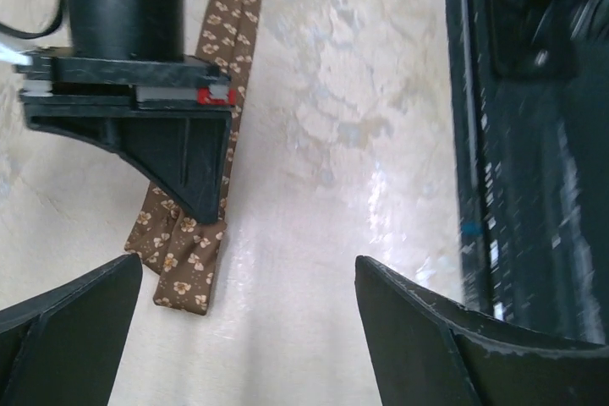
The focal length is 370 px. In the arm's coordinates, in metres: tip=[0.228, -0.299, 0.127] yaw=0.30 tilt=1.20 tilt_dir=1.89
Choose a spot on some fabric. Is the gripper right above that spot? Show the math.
Fabric: at (176, 244)
Spot straight below the gripper: (258, 298)
Error right in the image ~ -0.053 m
Error up in the image ~ 0.031 m
Image right, in the arm's axes = (cos(yaw), sin(yaw)) = (cos(0.30), sin(0.30)) = (0.955, 0.296)
Image up, in the arm's axes = (-sin(yaw), cos(yaw)) = (-0.296, 0.955)
Move = error right * image right + error up * image up = -0.053 * (0.955, 0.296) + 0.031 * (-0.296, 0.955) = (-0.060, 0.014) m
New position = tip + move = (0.228, -0.299) + (-0.060, 0.014) = (0.168, -0.285) m
Length of the move = sqrt((-0.060)**2 + 0.014**2) = 0.062 m
Lined up (within 0.02 m)? 0.062 >= 0.02, so no
